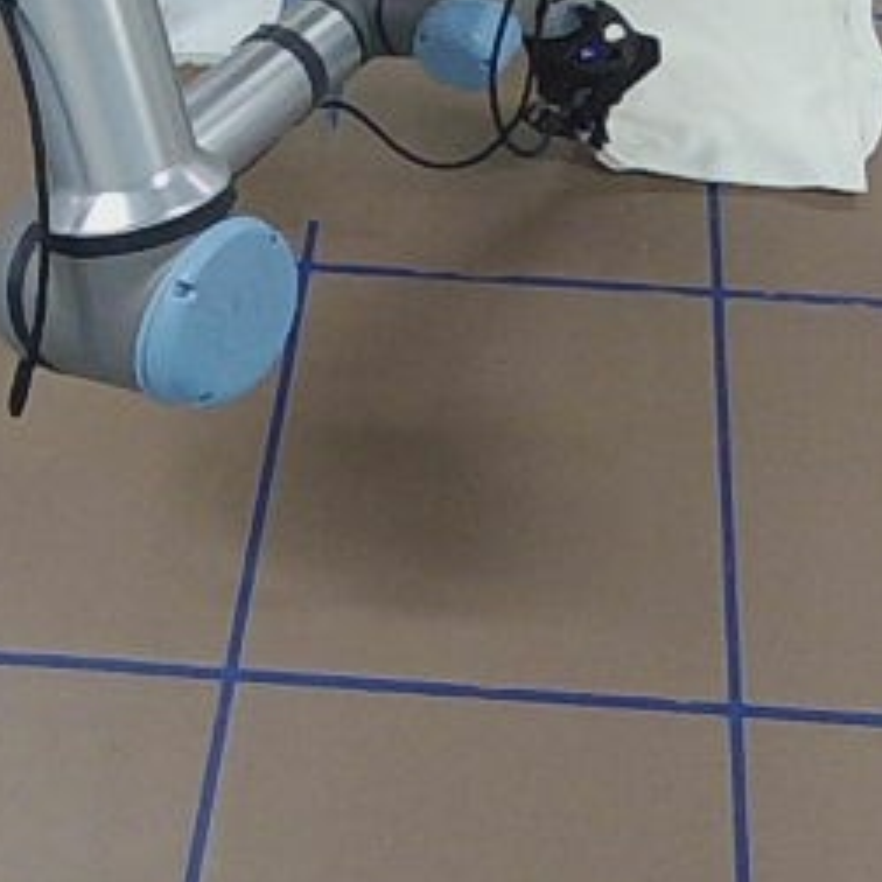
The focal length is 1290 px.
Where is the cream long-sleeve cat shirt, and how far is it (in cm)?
(761, 12), 146.2 cm
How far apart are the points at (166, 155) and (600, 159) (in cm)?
66.1
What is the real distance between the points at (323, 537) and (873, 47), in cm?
82.5
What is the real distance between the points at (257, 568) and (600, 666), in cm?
29.4
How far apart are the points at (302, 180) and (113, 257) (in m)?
0.604
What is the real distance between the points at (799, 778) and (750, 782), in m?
0.037
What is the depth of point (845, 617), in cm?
105.5
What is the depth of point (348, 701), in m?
1.012
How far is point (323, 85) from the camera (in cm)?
104.2
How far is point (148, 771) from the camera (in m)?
0.983
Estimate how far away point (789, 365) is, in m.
1.197
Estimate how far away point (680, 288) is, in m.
1.247
